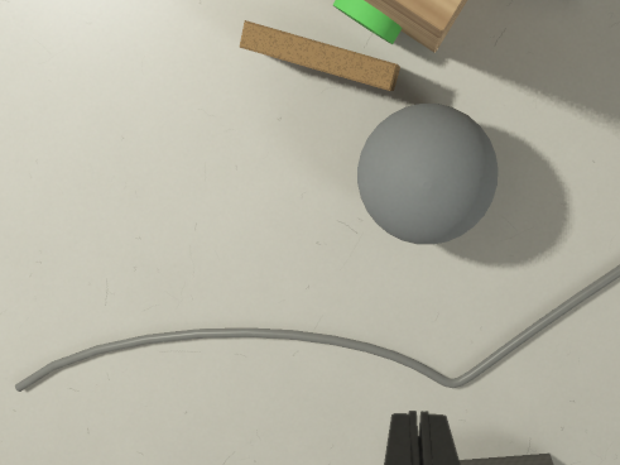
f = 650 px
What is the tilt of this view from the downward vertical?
about 15°

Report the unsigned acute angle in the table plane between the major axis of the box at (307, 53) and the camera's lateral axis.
about 14°

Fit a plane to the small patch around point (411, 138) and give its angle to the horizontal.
about 38°

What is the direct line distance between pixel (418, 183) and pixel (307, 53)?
about 0.07 meters

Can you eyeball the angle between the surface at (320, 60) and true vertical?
about 90°

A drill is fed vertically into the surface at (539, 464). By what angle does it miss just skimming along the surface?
about 0°

